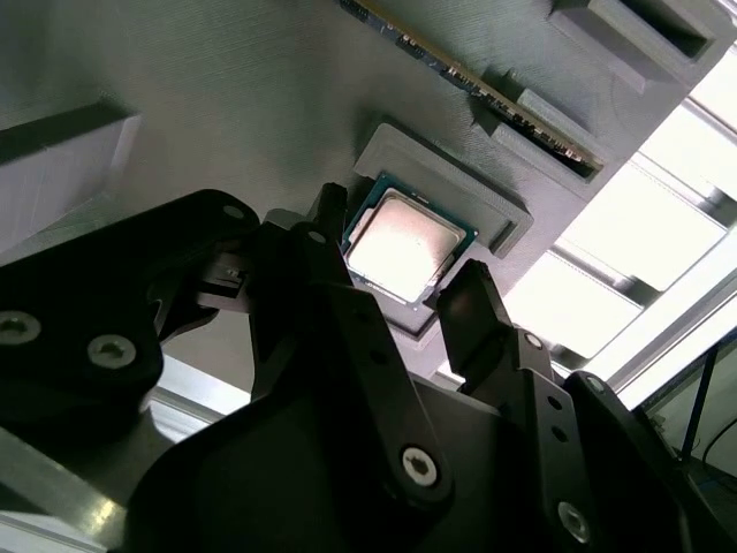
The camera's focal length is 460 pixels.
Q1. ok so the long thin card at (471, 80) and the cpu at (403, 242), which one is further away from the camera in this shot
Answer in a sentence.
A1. Comparing how far the long thin card at (471, 80) and the cpu at (403, 242) are from the camera, the farther is the cpu.

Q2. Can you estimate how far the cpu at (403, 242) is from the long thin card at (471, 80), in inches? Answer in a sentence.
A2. Measured point to point, the long thin card at (471, 80) and the cpu at (403, 242) are 2.1 inches apart.

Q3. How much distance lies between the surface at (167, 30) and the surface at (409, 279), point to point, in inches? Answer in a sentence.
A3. The distance separating the surface at (167, 30) and the surface at (409, 279) is roughly 4.2 inches.

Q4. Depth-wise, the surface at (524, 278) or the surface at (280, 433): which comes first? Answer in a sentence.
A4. Depth-wise, of the surface at (524, 278) and the surface at (280, 433), the nearer is the surface at (280, 433).

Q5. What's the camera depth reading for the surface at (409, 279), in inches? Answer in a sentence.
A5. The surface at (409, 279) has a depth from the camera of 6.1 inches.

